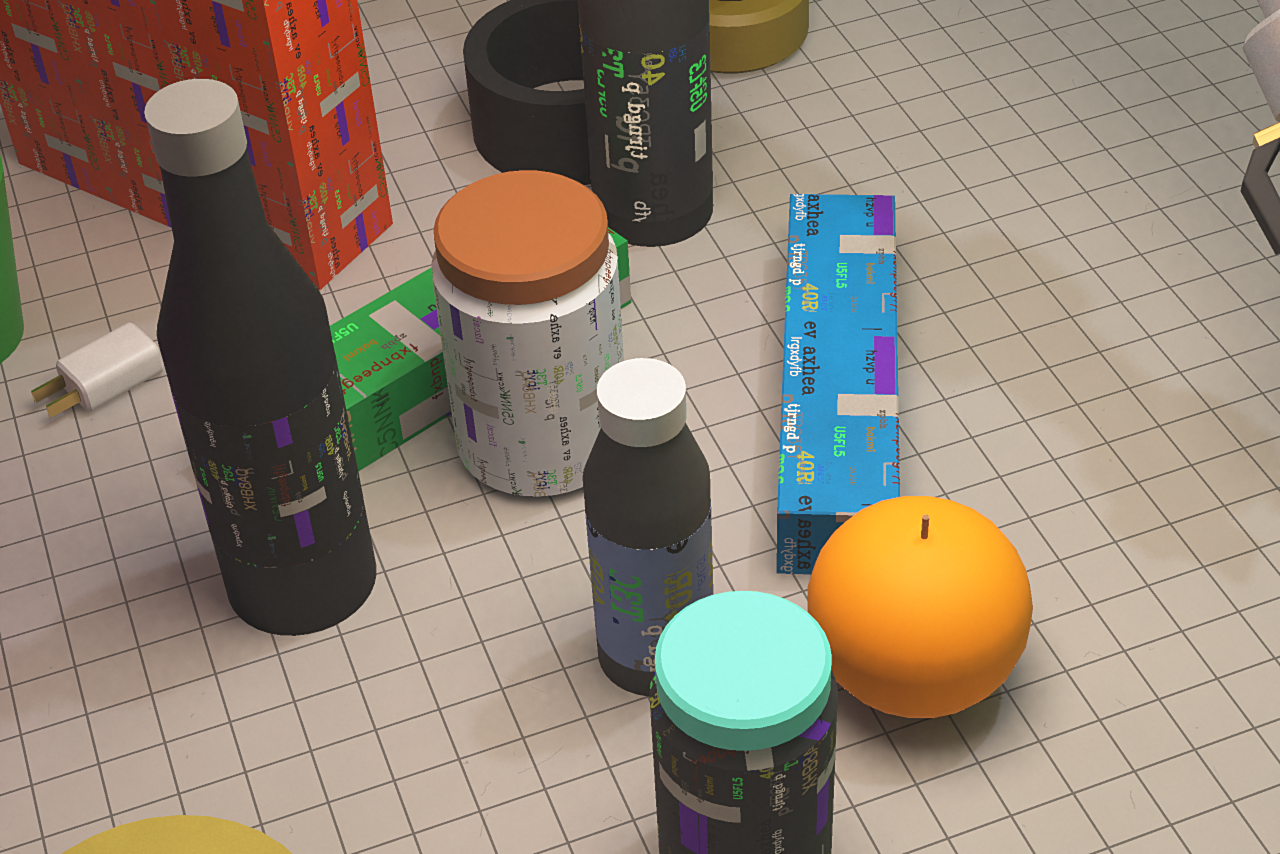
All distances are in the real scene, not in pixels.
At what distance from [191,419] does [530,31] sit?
37.4 cm

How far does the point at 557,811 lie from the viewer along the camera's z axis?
75.6cm

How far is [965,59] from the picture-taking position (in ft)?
3.52

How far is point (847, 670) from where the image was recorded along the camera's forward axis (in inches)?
29.46

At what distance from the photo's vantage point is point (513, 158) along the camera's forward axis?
1.01m

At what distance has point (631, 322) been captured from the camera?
0.94 meters

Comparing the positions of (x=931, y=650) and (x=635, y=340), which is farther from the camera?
(x=635, y=340)

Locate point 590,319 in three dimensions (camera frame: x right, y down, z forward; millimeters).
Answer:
(-19, -41, 806)

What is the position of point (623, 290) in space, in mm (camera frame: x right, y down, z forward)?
(-7, -61, 941)

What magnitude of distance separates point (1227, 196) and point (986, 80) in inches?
5.57

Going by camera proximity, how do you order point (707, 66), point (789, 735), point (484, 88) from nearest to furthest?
point (789, 735), point (707, 66), point (484, 88)

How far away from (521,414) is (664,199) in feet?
0.57

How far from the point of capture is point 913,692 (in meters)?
0.74

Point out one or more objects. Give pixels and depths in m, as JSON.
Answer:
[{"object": "plug", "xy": [102, 370], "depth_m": 0.908}]

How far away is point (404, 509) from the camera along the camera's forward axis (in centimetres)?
86.5

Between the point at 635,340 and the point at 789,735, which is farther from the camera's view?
the point at 635,340

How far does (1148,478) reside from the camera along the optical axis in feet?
2.82

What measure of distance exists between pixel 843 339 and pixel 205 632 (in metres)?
0.28
